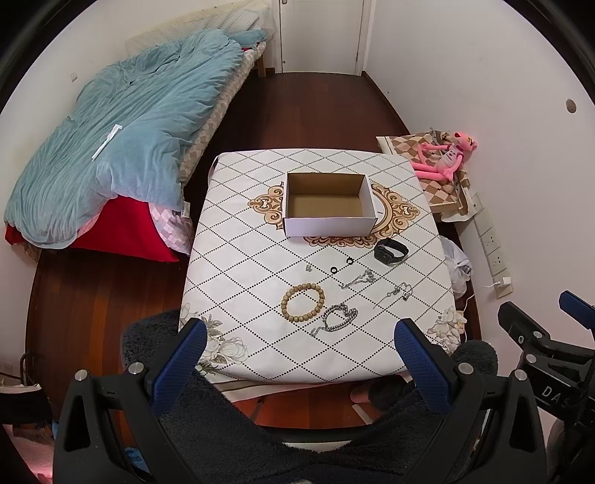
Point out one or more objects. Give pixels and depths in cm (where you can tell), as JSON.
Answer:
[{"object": "wooden bead bracelet", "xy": [302, 302]}, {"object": "tabletop", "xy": [238, 261], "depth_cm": 45.0}, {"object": "silver chain", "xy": [338, 317]}, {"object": "empty cardboard box", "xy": [327, 205], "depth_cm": 50.7}]

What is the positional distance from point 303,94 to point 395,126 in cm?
82.3

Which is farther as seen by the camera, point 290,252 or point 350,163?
point 350,163

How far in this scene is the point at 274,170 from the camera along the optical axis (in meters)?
0.564

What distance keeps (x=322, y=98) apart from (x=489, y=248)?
5.444 ft

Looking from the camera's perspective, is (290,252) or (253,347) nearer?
(253,347)

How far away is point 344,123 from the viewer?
1.410 m

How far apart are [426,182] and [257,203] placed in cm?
76.1

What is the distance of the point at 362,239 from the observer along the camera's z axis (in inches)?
18.64

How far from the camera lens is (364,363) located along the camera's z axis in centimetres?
36.1

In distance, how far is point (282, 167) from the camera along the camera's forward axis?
22.38 inches

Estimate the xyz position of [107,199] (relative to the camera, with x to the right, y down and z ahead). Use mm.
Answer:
(-530, -147, 451)

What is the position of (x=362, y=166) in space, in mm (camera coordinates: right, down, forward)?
(173, -233, 573)

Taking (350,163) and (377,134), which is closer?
(350,163)

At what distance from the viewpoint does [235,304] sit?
410 millimetres

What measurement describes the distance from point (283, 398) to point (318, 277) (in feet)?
1.776

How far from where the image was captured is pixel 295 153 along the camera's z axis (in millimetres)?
594

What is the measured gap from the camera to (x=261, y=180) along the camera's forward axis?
1.794 ft
